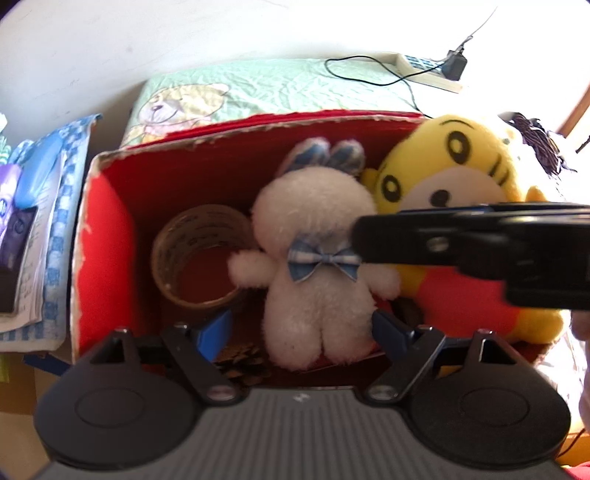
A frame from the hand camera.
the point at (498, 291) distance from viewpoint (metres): 0.134
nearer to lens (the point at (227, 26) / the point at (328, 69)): point at (227, 26)
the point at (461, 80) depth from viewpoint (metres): 0.482
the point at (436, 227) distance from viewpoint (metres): 0.081
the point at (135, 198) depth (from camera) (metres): 0.167
